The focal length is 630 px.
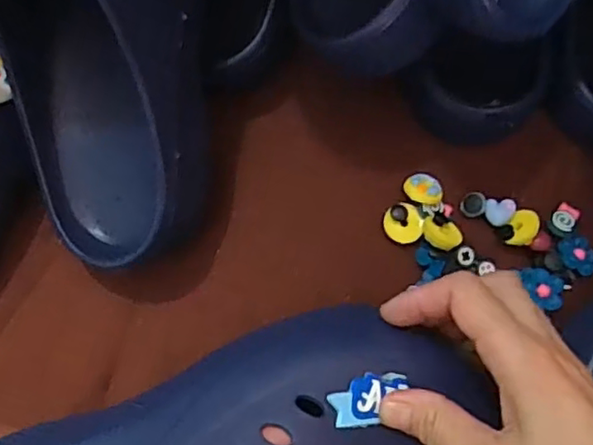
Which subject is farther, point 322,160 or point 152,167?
point 322,160

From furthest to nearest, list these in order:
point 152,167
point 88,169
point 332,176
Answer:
point 332,176
point 88,169
point 152,167

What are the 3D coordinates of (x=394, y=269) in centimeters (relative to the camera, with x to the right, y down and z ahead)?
(5.8, 2.8, 37.9)

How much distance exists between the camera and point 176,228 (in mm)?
347

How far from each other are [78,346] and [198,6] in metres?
0.206

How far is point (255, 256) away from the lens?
0.387 metres

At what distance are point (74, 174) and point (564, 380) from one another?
270mm

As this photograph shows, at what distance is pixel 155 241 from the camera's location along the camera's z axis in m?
0.330

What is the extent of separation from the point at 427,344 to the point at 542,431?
0.074 meters

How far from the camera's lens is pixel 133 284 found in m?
0.382

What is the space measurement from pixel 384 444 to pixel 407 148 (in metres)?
0.191

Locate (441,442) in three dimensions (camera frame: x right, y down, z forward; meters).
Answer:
(0.059, 0.089, 0.256)

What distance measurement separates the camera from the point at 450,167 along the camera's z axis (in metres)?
0.395

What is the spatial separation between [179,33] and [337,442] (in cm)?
20.7

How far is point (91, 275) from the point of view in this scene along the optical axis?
0.383m

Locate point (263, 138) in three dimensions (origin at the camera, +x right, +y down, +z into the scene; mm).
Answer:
(-21, -54, 404)

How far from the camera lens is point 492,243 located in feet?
1.260

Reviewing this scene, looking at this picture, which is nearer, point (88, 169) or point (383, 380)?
point (383, 380)

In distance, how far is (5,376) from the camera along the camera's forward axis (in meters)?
0.368

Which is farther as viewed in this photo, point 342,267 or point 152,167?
point 342,267

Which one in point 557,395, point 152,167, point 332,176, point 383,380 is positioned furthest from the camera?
point 332,176

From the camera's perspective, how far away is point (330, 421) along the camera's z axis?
26.8 centimetres
